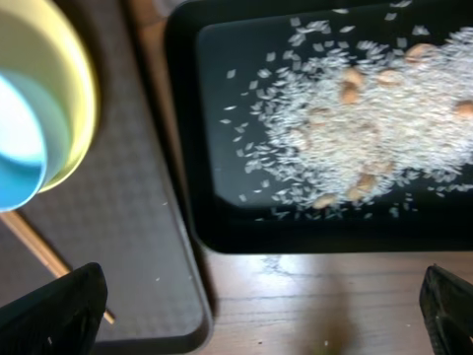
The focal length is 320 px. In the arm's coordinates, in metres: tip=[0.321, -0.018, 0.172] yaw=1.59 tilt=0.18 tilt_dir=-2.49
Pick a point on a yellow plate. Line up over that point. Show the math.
Yellow plate: pixel (16, 35)
Going straight down, the gripper lands at: (283, 158)
Offset right in the image ≈ -0.223 m
Offset up in the image ≈ 0.098 m
Image right, in the arm's axes = (cos(yaw), sin(yaw)) = (cos(1.59), sin(1.59)) = (-0.019, 1.000)
Image up, in the arm's axes = (-sin(yaw), cos(yaw)) = (-1.000, -0.019)
Move = offset right × image right + offset up × image up = -0.223 × (-0.019, 1.000) + 0.098 × (-1.000, -0.019) = (-0.094, -0.225) m
Target = tip + move = (0.321, -0.018) + (-0.094, -0.225) = (0.227, -0.243) m
Distance to move = √((-0.094)² + (-0.225)²) = 0.244 m
Already lined up (within 0.02 m)? 0.244 ≥ 0.02, so no
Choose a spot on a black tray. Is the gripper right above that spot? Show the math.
Black tray: pixel (224, 33)
Going straight down, the gripper lands at: (283, 158)
Offset right in the image ≈ -0.048 m
Offset up in the image ≈ 0.098 m
Image right, in the arm's axes = (cos(yaw), sin(yaw)) = (cos(1.59), sin(1.59)) = (-0.019, 1.000)
Image up, in the arm's axes = (-sin(yaw), cos(yaw)) = (-1.000, -0.019)
Move = offset right × image right + offset up × image up = -0.048 × (-0.019, 1.000) + 0.098 × (-1.000, -0.019) = (-0.097, -0.050) m
Target = tip + move = (0.321, -0.018) + (-0.097, -0.050) = (0.224, -0.068) m
Distance to move = √((-0.097)² + (-0.050)²) = 0.109 m
Lined up (within 0.02 m)? 0.109 ≥ 0.02, so no
